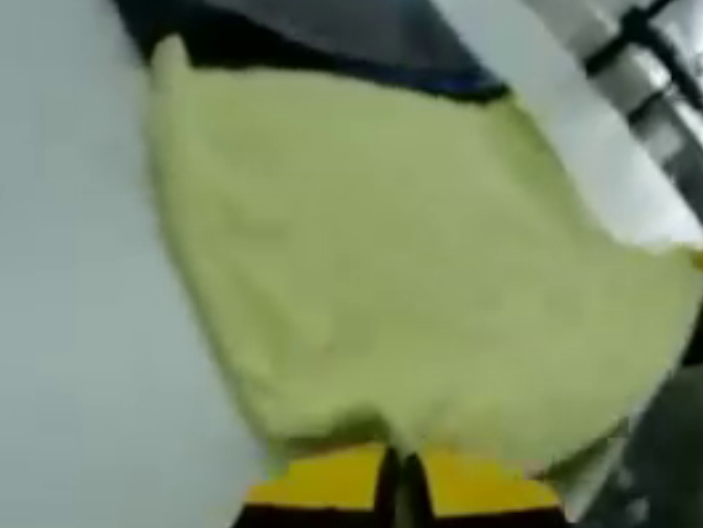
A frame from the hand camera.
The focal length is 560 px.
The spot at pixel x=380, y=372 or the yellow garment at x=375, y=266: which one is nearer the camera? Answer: the spot at pixel x=380, y=372
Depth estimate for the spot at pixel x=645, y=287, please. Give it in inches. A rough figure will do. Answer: 13 inches
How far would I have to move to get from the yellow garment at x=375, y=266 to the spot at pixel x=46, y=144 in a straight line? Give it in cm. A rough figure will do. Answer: 14 centimeters
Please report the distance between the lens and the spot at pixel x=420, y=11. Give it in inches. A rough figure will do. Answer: 17 inches
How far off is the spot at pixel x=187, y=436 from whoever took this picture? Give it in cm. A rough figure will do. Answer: 15 centimeters
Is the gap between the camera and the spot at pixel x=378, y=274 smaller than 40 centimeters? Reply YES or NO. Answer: YES
